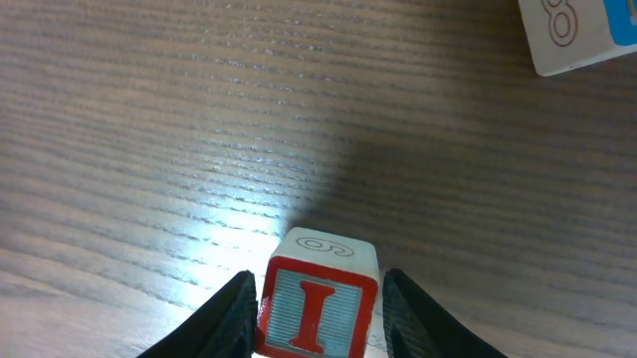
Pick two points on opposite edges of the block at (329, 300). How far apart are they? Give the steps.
Physical size: about 2.9 cm
Edges: (264, 288), (372, 309)
Apparent size = sqrt((372 - 264)^2 + (309 - 288)^2) = 110 px
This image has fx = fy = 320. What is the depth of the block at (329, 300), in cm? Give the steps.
Depth = focal length * physical size / apparent size = 320 * 2.9 / 110 = 8.4 cm
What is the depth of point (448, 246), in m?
0.109
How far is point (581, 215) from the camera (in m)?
0.102
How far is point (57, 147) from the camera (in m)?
0.126
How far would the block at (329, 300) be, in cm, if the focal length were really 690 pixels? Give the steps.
Depth = focal length * physical size / apparent size = 690 * 2.9 / 110 = 18.2 cm
